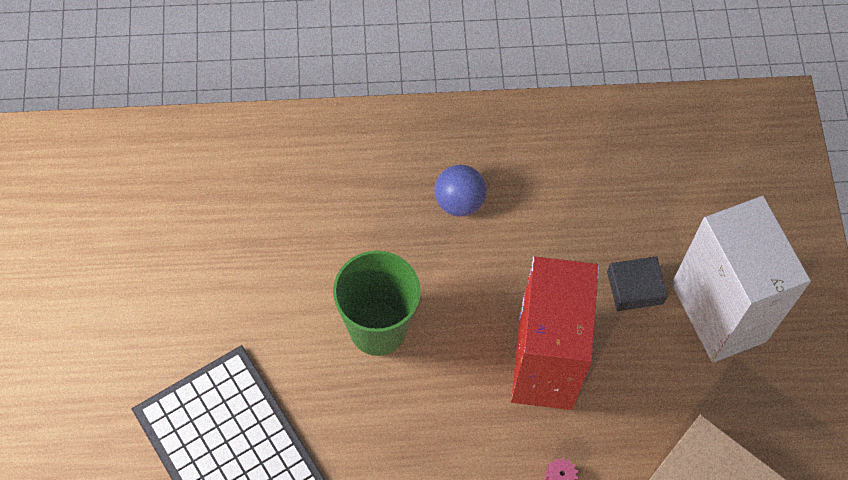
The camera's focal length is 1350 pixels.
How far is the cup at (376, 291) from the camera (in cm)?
143.3
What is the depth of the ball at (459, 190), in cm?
145.6
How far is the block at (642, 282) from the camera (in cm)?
142.8
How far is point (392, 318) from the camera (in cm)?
143.3
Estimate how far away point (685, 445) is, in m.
1.340
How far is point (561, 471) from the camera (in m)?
1.356
